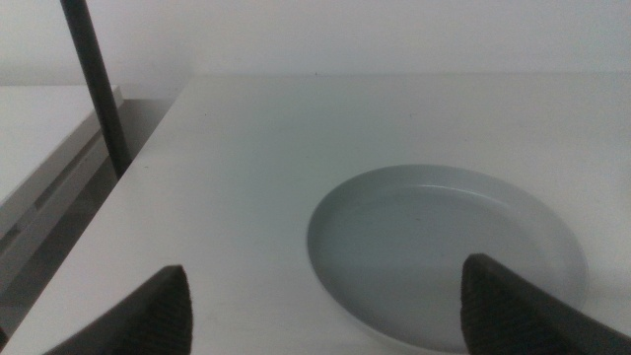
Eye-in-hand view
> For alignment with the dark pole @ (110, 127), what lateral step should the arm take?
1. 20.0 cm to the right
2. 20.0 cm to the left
2
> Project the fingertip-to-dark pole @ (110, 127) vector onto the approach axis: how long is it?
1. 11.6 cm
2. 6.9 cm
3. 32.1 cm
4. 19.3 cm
3
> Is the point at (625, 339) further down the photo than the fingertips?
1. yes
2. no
1
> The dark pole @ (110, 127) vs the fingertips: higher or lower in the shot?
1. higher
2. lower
1
